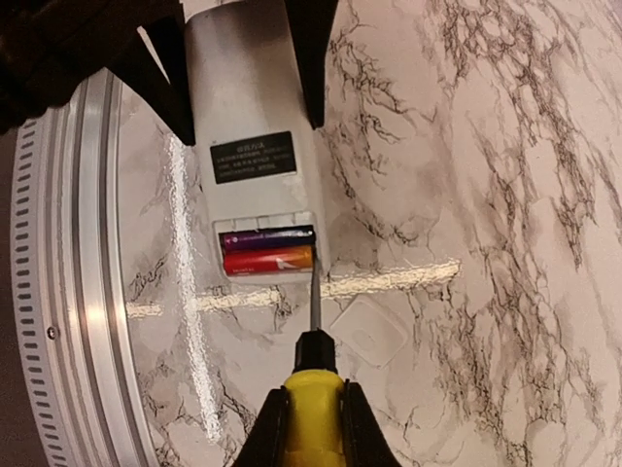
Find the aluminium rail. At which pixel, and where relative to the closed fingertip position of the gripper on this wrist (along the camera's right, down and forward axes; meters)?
(78,292), offset (-0.181, -0.003, 0.129)

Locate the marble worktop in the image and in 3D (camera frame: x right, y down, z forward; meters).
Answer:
(505, 194), at (0.167, -0.031, 0.242)

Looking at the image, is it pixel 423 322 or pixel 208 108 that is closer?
pixel 208 108

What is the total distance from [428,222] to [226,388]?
18.9 cm

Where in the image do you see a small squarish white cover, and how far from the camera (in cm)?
(367, 331), 22.4 cm

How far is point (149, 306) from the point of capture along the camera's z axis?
22.3cm

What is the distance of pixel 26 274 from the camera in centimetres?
22.2

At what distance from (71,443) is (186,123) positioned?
284mm

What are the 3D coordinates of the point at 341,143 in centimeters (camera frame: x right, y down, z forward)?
(2.8, -6.5, 24.3)

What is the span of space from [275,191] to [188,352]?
0.488 feet

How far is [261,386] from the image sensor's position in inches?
8.57

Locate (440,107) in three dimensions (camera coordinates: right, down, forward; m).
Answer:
(0.114, -0.103, 0.250)

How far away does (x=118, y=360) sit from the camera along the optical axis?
216 millimetres

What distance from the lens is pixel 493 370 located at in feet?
0.73

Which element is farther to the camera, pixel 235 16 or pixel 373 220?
pixel 373 220

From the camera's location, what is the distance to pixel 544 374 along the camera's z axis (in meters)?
0.22

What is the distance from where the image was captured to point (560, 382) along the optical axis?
22.0cm

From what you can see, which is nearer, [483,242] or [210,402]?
[210,402]

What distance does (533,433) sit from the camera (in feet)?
0.70

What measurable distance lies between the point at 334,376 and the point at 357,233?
6.02 inches
